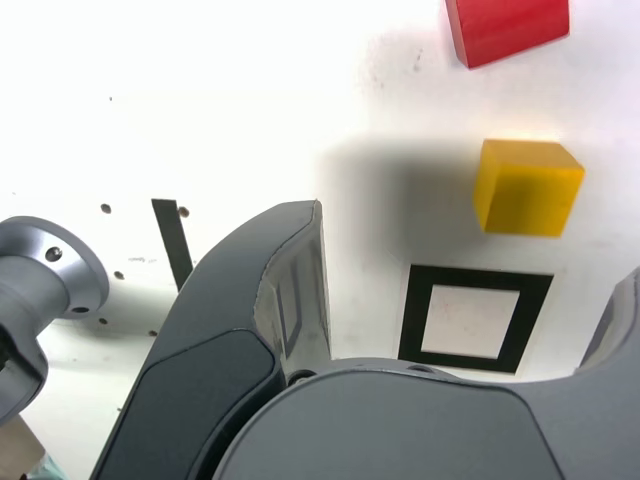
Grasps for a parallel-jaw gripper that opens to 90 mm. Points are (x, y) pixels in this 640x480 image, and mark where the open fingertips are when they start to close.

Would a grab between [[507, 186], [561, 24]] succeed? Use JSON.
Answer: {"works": false, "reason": "finger_hits_object"}

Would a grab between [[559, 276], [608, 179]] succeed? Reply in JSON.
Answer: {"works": false, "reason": "misses"}

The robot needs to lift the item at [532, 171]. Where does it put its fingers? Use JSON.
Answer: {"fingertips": [[450, 189], [589, 157]]}

